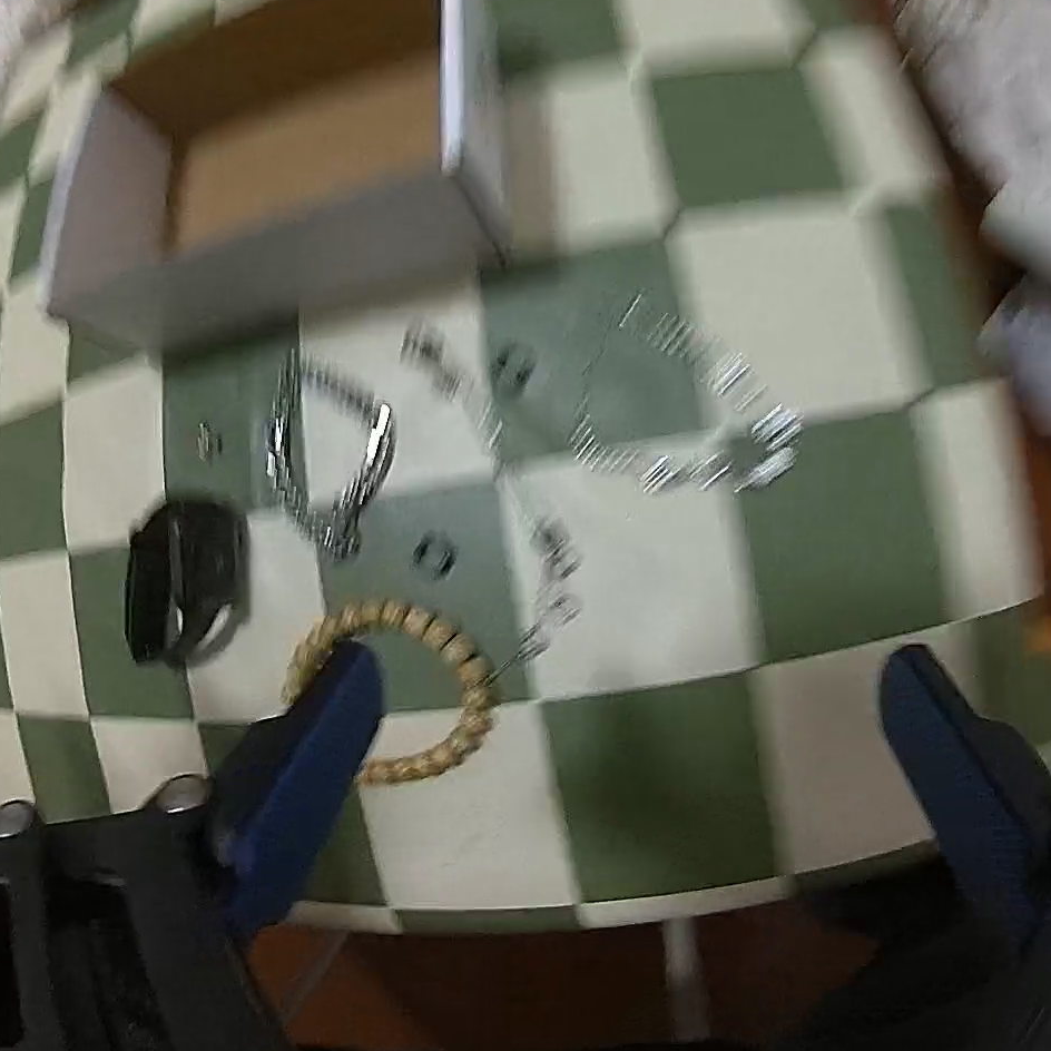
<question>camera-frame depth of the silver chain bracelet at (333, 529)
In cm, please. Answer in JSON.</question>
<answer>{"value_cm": 23.6}</answer>
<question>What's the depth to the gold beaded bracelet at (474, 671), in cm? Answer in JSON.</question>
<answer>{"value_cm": 22.2}</answer>
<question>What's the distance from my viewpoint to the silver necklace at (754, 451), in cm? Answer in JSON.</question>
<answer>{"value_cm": 22.9}</answer>
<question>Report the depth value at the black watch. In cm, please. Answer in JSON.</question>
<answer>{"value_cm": 21.0}</answer>
